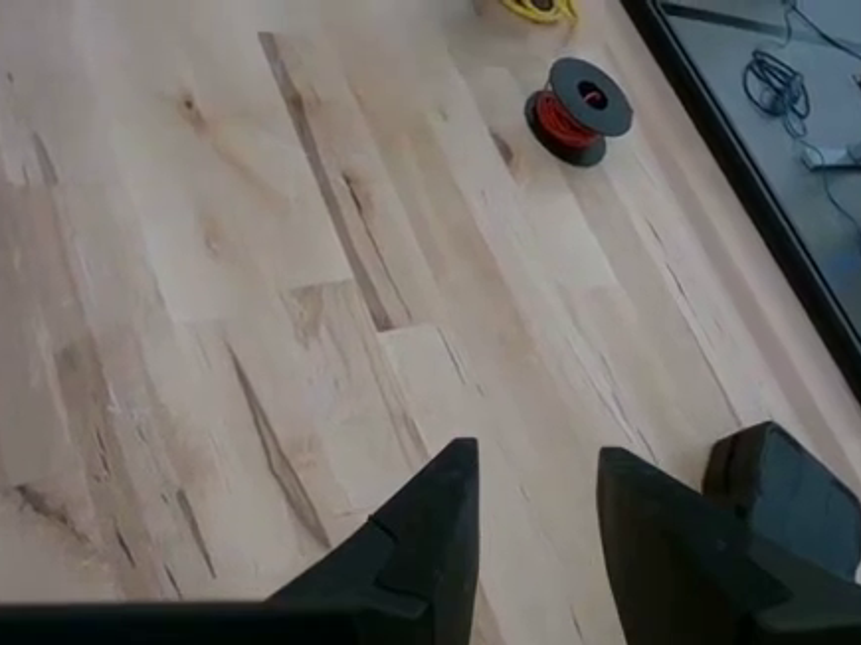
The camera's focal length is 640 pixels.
[request] How far left or right of the fingertips is the spool (centimetres)? A rough figure will do. Answer in a sentence.
[reply] Relative to the jaws, the side-to-side position of the spool is 5 centimetres to the right.
[request] vertical distance from gripper axis to the spool (end-effector frame) (centimetres)? A rough figure will do. Answer in a sentence.
[reply] The up/down offset of the spool from the tool axis, in the tool frame, is 6 centimetres up.
[request] How far should I advance the hand so its fingertips are level with the spool (centimetres)? A rough figure will do. Answer in a sentence.
[reply] The approach-axis offset between the TCP and the spool is 36 centimetres.
